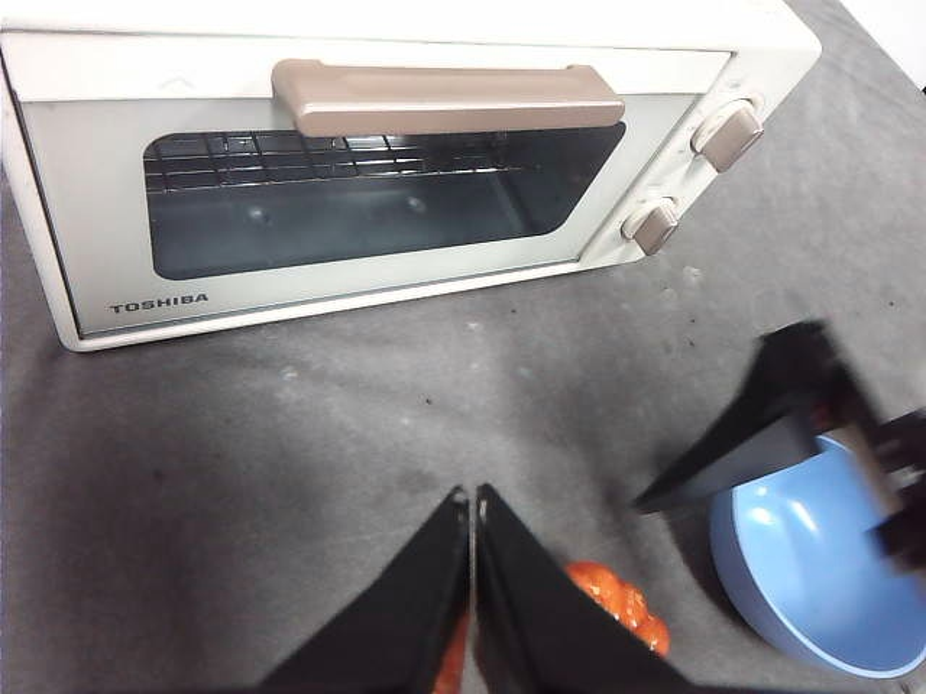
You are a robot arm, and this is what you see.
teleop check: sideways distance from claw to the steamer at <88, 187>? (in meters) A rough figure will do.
I'd say 0.14 meters to the left.
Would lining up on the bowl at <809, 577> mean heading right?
Yes
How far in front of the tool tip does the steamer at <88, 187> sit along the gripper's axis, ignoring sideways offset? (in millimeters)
134 millimeters forward.
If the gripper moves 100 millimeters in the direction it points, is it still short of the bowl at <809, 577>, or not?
Yes
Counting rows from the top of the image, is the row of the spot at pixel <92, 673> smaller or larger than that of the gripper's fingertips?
The row number is larger for the spot at pixel <92, 673>.
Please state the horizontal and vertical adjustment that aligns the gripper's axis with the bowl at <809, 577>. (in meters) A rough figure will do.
Go 0.21 meters to the right and 0.21 meters down.
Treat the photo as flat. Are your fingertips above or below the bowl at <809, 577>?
In the photo, the fingertips are above the bowl at <809, 577>.
